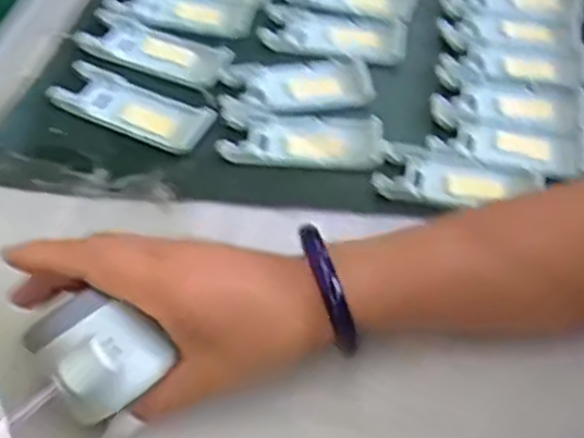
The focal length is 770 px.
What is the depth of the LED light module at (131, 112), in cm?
52.7
